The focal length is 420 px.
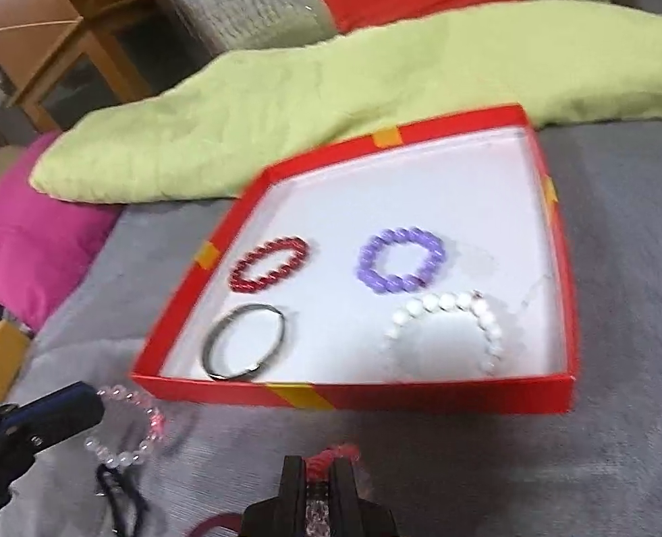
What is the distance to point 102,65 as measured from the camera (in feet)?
2.718

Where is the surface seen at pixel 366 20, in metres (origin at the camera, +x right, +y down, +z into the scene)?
(0.080, -0.541, 0.775)

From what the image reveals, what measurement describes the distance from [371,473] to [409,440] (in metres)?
0.023

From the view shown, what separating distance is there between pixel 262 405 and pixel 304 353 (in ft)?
0.127

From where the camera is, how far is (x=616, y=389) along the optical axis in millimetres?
146

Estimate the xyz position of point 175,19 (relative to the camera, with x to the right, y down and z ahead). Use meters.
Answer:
(-0.391, -0.694, 0.915)

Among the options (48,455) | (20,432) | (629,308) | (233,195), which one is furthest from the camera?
(233,195)

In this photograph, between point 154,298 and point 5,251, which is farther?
point 5,251

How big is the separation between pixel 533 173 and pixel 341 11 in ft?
2.417

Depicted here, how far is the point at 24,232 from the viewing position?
549 mm

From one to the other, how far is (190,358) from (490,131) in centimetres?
30.9

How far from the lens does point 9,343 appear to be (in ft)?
1.567

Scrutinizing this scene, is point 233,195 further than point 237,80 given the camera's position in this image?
No

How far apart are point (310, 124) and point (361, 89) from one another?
0.065m

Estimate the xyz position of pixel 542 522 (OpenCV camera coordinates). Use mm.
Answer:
(83, 91, 120)

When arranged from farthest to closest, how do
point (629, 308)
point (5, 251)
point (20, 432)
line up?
point (5, 251), point (629, 308), point (20, 432)

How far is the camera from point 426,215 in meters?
0.288

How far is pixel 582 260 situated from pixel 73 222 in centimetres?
65.8

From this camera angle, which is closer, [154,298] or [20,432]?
[20,432]

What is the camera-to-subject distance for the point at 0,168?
2.886 feet

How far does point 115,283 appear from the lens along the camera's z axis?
18.63 inches

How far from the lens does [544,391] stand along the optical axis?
14.2 centimetres

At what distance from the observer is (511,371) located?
0.173 m
